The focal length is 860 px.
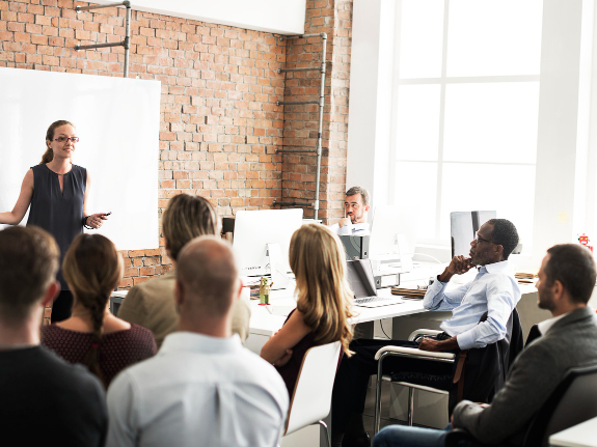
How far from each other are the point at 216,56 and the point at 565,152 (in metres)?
3.09

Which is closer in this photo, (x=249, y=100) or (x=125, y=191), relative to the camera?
(x=125, y=191)

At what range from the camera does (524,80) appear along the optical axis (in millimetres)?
7693

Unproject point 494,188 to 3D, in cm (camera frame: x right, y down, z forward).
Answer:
(179, -32, 800)

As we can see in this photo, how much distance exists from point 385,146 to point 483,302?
4477 mm

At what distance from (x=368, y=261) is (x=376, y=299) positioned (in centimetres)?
25

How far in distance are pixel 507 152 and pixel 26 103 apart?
4.33 metres

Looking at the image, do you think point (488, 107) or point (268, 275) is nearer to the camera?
point (268, 275)

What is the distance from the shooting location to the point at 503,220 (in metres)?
4.28

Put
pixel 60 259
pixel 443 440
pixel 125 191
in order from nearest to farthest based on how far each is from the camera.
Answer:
pixel 443 440 < pixel 60 259 < pixel 125 191

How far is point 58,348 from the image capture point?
229cm

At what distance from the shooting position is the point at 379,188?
848 centimetres

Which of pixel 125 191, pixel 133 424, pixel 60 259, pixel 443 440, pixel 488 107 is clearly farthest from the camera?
pixel 488 107

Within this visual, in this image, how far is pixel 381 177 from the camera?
8.50m

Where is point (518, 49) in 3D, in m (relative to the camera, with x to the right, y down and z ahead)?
(1.96, -1.55, 7.79)

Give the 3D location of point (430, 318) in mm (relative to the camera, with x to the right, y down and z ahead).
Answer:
(820, 595, 5426)

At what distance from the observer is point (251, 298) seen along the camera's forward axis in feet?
16.4

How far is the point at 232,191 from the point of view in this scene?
7.89 metres

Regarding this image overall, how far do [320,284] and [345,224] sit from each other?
352cm

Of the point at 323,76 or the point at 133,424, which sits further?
the point at 323,76

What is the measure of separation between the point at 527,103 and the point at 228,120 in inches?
105

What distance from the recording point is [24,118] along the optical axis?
5.71 meters

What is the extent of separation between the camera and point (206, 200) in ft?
9.95
